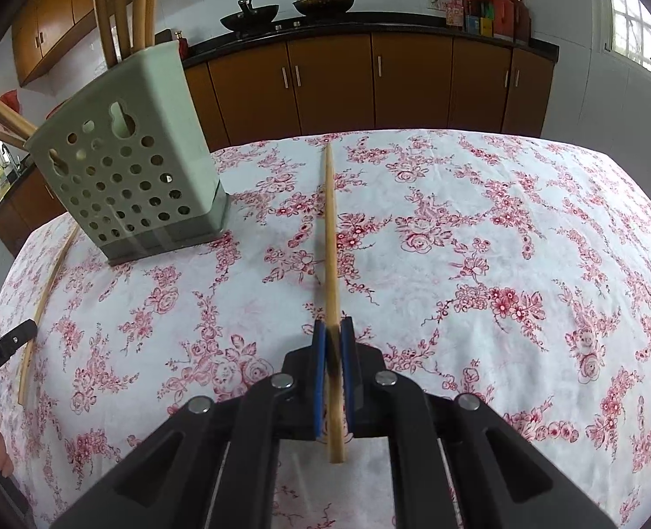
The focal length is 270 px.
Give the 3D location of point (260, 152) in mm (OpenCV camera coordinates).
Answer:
(-70, -119, 262)

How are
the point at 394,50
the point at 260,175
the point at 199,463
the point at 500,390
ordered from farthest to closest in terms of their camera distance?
the point at 394,50, the point at 260,175, the point at 500,390, the point at 199,463

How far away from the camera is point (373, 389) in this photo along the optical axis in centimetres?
7.0

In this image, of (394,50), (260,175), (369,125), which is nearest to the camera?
(260,175)

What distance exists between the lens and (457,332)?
0.119 metres

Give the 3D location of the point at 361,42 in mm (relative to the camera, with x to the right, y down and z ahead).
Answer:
(148, -963, 859)

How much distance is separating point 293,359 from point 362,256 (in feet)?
0.280

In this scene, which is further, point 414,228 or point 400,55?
point 400,55

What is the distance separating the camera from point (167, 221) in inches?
6.47

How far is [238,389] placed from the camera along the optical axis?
0.371 ft

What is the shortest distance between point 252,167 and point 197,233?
0.325ft

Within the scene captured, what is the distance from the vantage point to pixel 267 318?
137 mm

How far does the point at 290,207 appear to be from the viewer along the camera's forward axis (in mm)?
195

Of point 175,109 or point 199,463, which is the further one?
point 175,109

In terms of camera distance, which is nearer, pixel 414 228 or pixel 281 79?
pixel 414 228

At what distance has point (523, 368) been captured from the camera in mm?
98

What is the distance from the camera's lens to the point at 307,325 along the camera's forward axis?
0.434 feet

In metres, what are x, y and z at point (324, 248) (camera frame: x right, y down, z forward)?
(-0.001, -0.010, 0.165)

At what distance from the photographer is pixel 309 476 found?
8.5 centimetres

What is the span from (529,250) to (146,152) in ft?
0.828

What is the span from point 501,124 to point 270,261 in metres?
1.635

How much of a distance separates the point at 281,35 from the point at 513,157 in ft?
3.638

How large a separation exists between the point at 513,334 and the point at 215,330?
160mm
